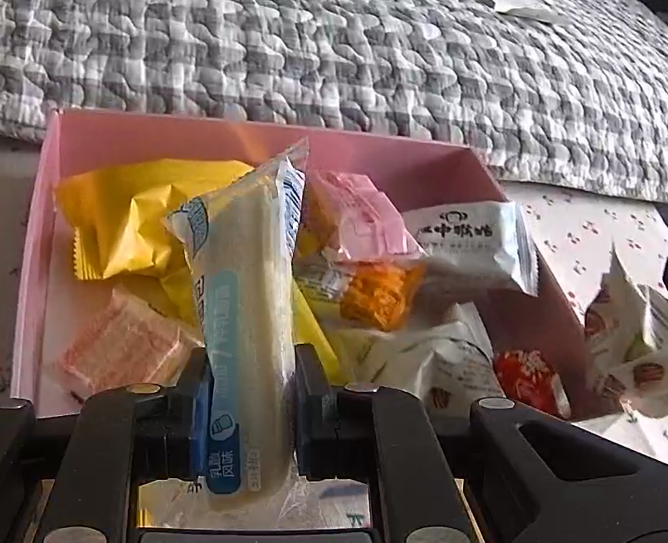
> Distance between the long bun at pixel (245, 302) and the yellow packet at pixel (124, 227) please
0.154 m.
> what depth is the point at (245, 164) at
0.311 m.
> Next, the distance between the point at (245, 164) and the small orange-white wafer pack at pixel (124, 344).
0.121 m.
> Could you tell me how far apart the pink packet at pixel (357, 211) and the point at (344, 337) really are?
0.063 m.
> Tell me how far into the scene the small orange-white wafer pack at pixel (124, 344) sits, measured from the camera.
0.230 m.
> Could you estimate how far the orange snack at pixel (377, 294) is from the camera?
0.296 m.
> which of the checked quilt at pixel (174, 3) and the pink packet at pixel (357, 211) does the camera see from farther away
The checked quilt.
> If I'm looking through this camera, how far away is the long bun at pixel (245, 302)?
0.121 m.
